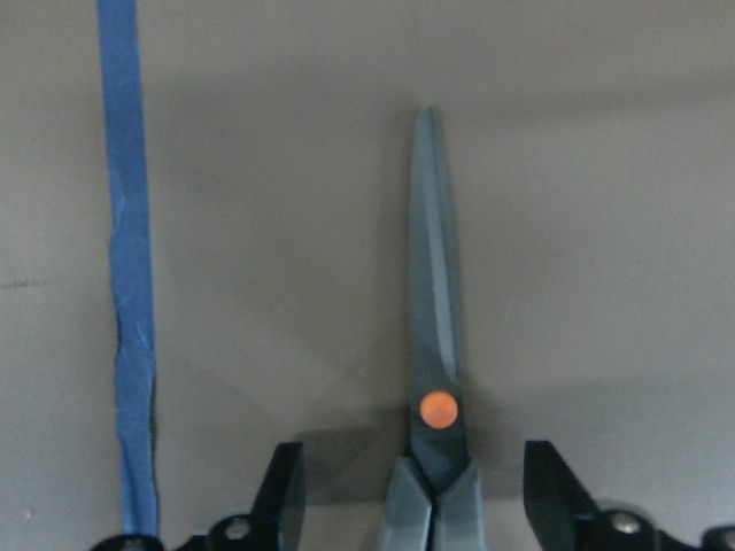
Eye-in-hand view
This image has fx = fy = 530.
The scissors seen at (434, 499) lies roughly 14 millimeters from the fingertips.
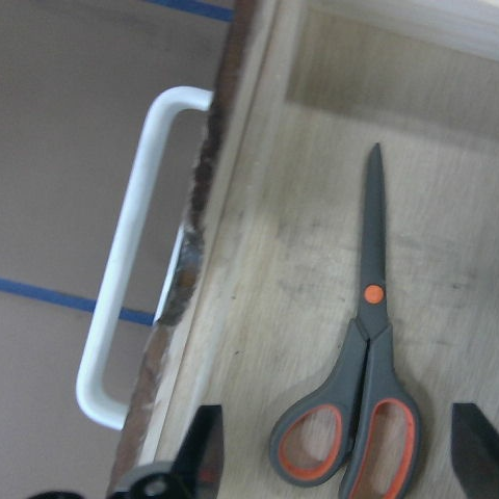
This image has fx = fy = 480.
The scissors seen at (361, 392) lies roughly 101 millimeters from the fingertips.
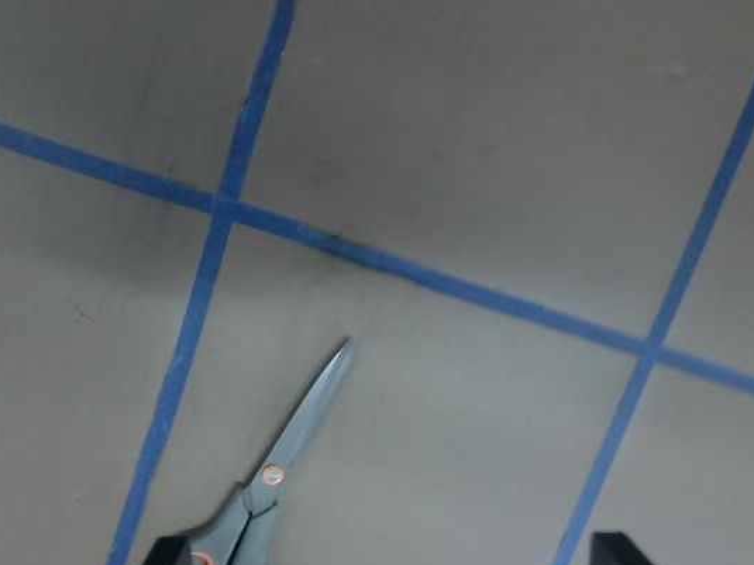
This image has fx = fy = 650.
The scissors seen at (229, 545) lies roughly 207 millimeters from the fingertips.
